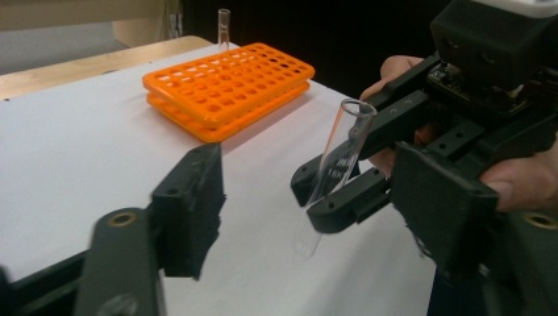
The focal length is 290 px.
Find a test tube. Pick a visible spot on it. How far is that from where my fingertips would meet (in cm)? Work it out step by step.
Where the fingertips would meet: pixel (304, 163), depth ≈ 11.2 cm
Test tube: pixel (357, 112), depth ≈ 11.5 cm
Ahead = object depth - fingertip depth = 11.5 - 11.2 = 0.3 cm
Right of the fingertips ≈ 2.2 cm
Down from the fingertips ≈ -2.0 cm
Distance = √(ahead² + right² + down²) = √(0.3² + 2.2² + (-2.0)²) = 3.0 cm
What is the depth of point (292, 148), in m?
0.378
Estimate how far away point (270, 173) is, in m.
0.334
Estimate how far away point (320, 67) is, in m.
1.150
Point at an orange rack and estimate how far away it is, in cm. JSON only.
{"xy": [216, 92], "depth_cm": 35.5}
